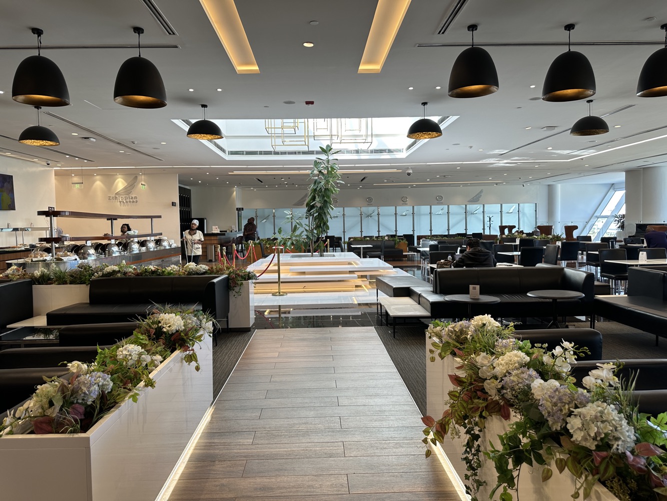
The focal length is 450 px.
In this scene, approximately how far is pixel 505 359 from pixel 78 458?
1.70 meters

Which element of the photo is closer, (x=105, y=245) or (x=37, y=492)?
(x=37, y=492)

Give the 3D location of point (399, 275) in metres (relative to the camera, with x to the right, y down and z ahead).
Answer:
(1.37, 0.53, 9.40)

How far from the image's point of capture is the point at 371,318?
23.8ft

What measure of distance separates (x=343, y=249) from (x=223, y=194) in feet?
23.2

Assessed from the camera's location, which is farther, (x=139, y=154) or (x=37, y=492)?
(x=139, y=154)

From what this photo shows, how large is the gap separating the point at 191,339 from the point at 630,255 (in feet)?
35.8

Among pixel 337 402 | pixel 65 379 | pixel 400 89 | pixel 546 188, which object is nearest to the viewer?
pixel 65 379

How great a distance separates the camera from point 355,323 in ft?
22.7

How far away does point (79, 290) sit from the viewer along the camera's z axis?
6.24 meters

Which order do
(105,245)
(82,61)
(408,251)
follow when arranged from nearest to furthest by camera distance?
1. (82,61)
2. (105,245)
3. (408,251)

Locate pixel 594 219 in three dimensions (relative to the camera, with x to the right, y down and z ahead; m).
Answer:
(14.78, -1.77, 25.44)

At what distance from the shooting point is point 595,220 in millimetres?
25453

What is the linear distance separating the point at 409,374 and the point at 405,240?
15.7 meters

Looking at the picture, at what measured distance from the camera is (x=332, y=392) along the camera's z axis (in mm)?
4129

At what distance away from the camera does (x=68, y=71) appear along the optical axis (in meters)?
5.77

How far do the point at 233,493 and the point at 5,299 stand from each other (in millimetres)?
4528

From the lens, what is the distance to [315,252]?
1371 centimetres

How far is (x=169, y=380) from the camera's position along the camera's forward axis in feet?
8.80

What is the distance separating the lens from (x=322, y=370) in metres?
4.73

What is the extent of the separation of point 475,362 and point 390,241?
51.9ft

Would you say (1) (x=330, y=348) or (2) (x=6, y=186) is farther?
(2) (x=6, y=186)

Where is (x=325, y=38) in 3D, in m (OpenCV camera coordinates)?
(-0.09, -2.29, 4.86)
